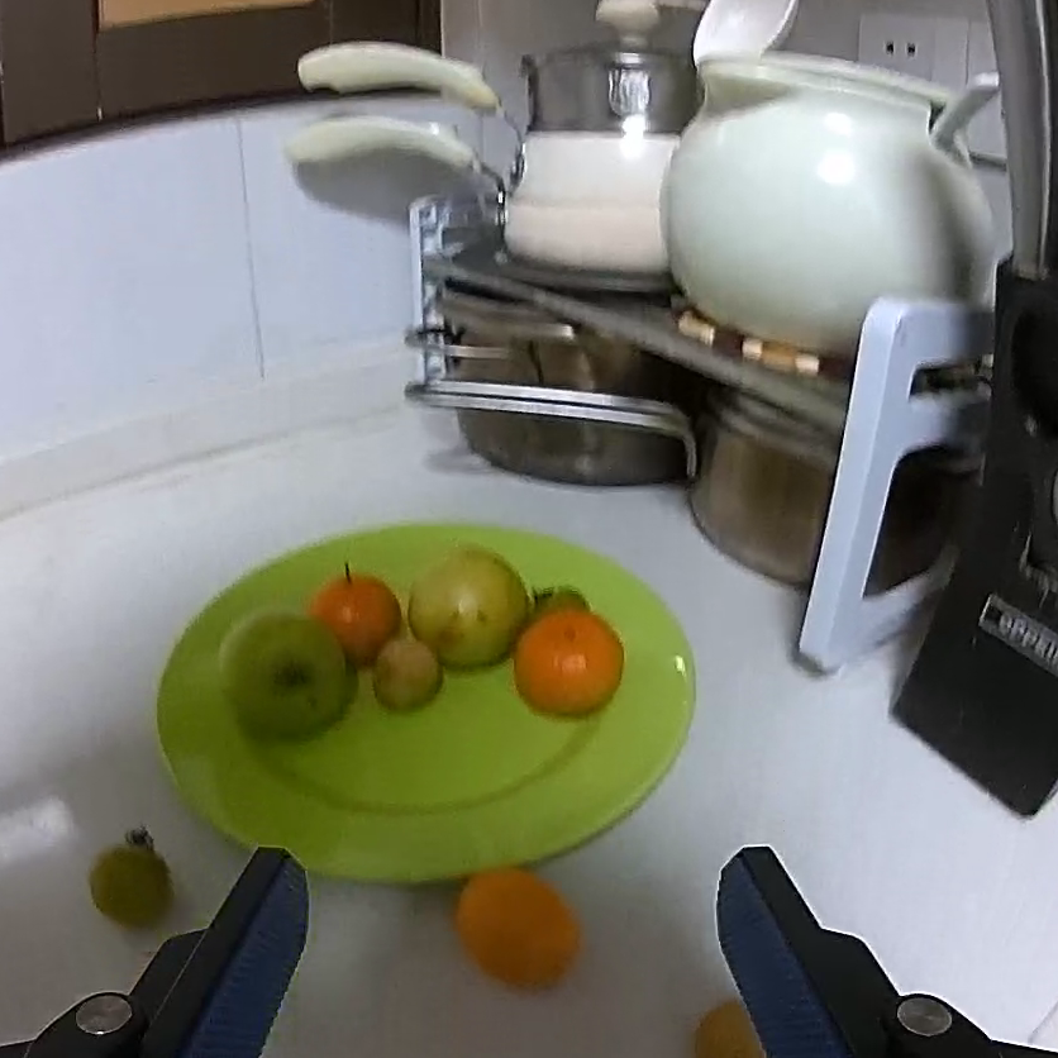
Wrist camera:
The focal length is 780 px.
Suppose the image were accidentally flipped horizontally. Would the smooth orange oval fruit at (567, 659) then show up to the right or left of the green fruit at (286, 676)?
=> left
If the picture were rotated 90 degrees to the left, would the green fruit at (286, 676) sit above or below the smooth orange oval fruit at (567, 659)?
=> below
